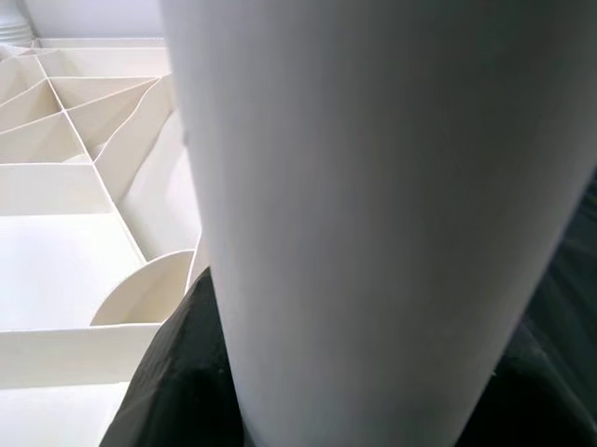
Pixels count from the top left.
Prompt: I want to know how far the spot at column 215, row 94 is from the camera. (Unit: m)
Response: approximately 0.050m

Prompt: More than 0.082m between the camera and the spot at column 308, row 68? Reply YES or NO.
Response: NO

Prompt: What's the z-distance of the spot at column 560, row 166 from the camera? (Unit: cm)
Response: approximately 4.9cm

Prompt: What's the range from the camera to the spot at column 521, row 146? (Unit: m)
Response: approximately 0.045m

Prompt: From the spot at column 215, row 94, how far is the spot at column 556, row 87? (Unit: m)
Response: approximately 0.041m

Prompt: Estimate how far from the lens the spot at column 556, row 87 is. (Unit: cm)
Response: approximately 4.3cm

